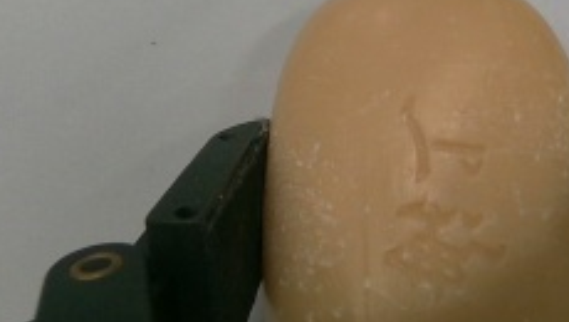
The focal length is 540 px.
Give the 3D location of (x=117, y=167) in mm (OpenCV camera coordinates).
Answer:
(-35, 1, 122)

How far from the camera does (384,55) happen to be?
0.081m

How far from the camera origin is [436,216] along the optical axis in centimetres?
7.0

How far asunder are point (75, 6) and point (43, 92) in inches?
0.90

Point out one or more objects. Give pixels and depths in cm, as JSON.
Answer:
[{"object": "tan oval soap bar", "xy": [441, 204], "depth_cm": 7.0}]

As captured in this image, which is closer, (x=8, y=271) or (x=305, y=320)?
(x=305, y=320)

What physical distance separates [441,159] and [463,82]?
0.013 m

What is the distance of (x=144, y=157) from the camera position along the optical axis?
12.2 centimetres

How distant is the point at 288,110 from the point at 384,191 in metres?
0.023

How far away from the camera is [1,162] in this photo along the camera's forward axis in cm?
12.6

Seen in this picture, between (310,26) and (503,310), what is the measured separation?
0.184 feet

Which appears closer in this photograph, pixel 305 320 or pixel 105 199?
pixel 305 320

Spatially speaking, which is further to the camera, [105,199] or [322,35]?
[105,199]

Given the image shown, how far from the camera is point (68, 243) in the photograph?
11.8 cm

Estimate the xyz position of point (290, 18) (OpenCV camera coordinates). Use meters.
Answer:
(0.002, -0.034, 0.126)

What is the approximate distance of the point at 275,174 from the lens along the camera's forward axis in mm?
85

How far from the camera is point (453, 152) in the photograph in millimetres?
72

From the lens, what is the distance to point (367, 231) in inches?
2.82
